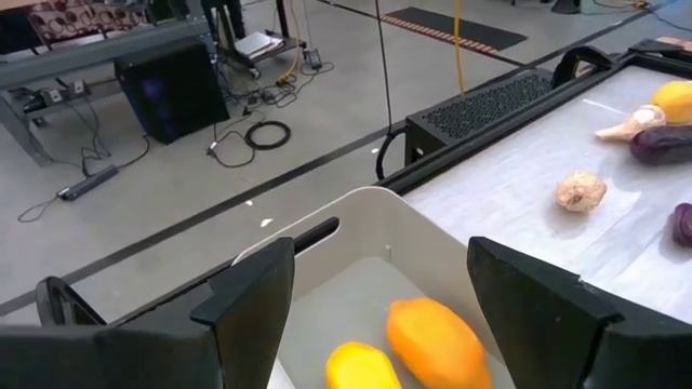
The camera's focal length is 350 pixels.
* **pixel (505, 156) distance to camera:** 44 cm
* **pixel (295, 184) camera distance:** 180 cm
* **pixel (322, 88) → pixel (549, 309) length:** 267 cm
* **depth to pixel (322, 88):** 259 cm
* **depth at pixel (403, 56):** 290 cm
